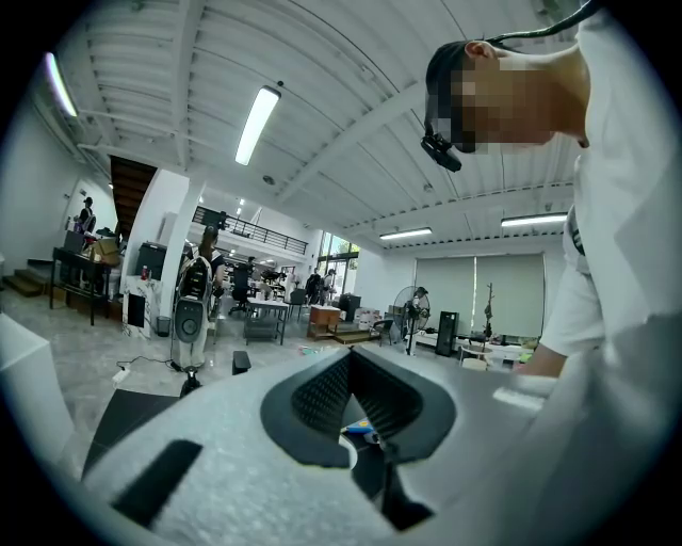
Q: From where this photo was taken, how far away is the spot at (466, 174) in m?
A: 1.67
Q: I want to know how far the spot at (473, 267) is from the camera. I need it in m.
A: 3.58
Q: In terms of depth, which comes first from the camera: the spot at (246, 192) or the spot at (240, 164)?
A: spot at (240, 164)
